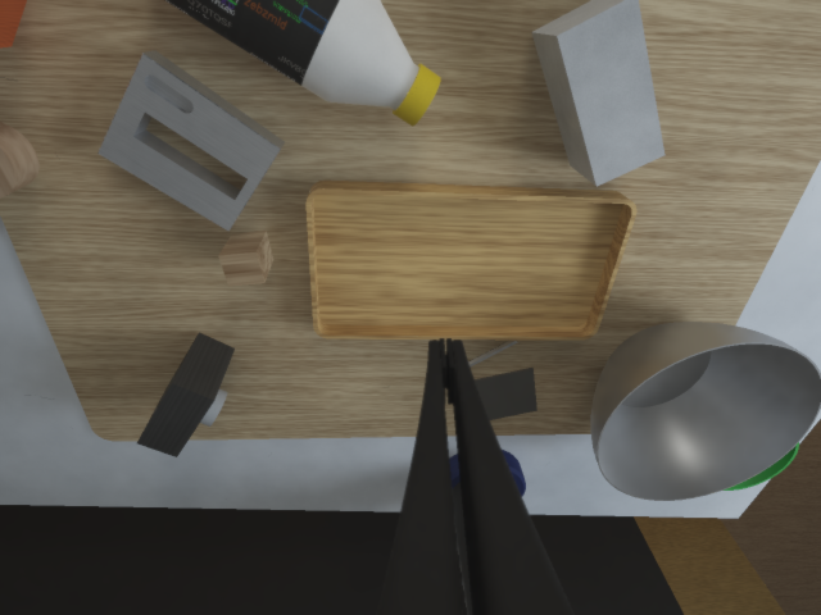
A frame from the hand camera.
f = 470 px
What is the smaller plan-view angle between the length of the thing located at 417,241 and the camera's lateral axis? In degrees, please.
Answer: 3
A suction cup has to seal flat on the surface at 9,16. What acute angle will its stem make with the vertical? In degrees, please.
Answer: 90
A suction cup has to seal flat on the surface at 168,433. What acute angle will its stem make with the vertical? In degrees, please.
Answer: 0
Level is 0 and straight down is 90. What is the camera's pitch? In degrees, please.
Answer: 57
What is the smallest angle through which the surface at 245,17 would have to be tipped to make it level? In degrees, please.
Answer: 24
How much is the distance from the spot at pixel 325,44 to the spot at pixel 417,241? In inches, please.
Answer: 6
